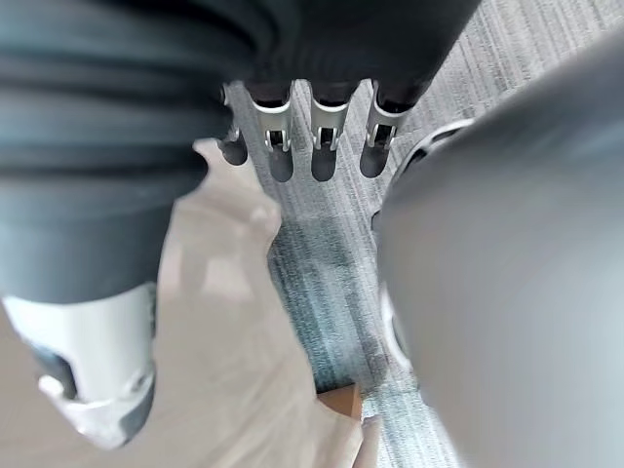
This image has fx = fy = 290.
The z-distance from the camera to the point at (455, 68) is 534 mm.
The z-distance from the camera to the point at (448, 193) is 112 mm.
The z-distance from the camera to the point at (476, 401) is 98 mm.
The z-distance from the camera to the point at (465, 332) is 101 mm.
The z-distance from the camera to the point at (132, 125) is 43 mm.
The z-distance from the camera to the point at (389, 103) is 101 mm.
